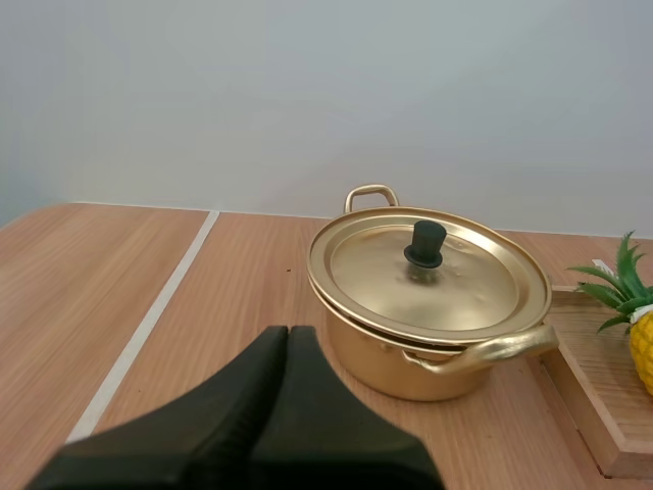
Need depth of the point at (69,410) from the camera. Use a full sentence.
The point at (69,410) has a depth from the camera of 25.1 centimetres.
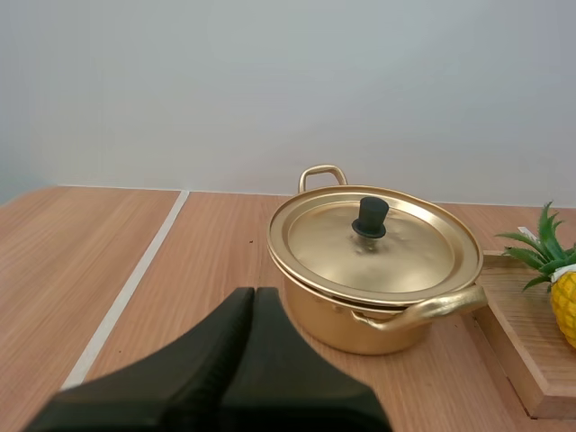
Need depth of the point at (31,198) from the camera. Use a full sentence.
The point at (31,198) has a depth from the camera of 46.2 centimetres.
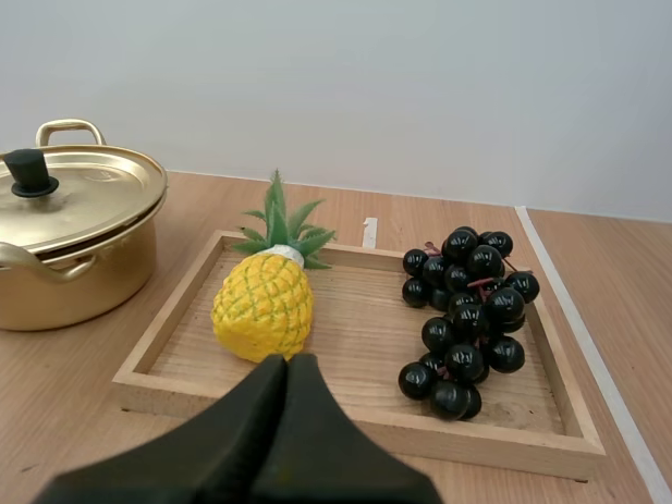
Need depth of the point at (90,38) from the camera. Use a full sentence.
The point at (90,38) has a depth from the camera of 42.4 centimetres.
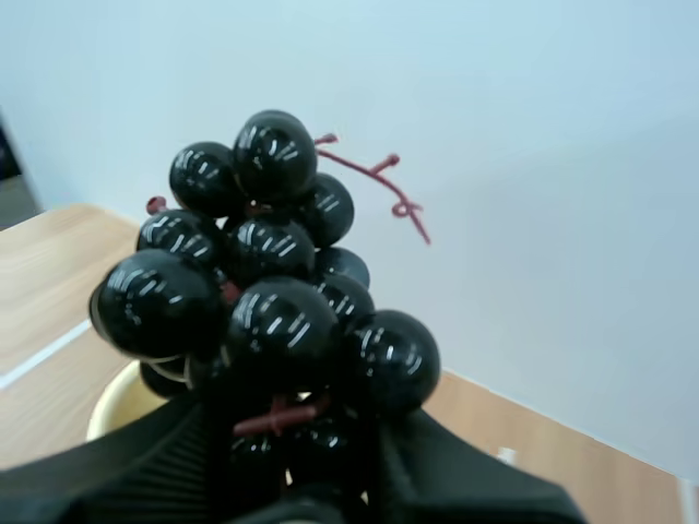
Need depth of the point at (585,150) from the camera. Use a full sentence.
The point at (585,150) has a depth from the camera of 29.0 centimetres.
